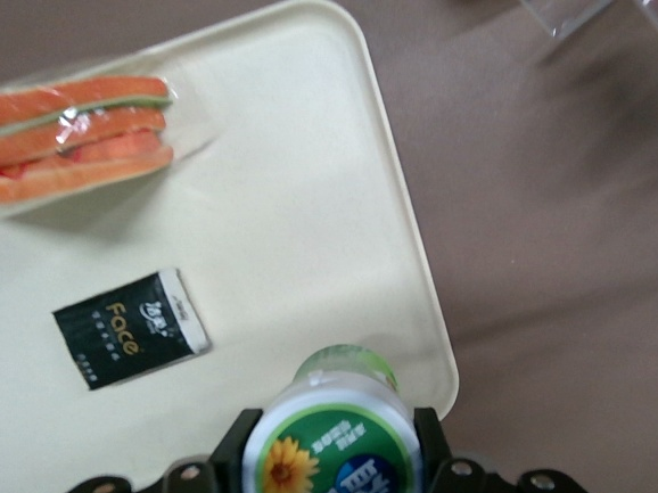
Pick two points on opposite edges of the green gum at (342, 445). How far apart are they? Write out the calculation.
True size ~ 4.9 cm
Edges: (246, 445), (419, 445)
Apparent size = 419 - 246 = 173 px
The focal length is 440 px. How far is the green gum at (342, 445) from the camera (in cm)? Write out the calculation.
Distance = focal length * true size / apparent size = 440 * 4.9 / 173 = 12.5 cm
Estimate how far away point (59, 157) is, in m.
0.201
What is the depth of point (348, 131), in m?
0.262
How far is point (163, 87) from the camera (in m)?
0.257
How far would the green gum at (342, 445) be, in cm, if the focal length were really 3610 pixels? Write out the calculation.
Distance = focal length * true size / apparent size = 3610 * 4.9 / 173 = 102.2 cm
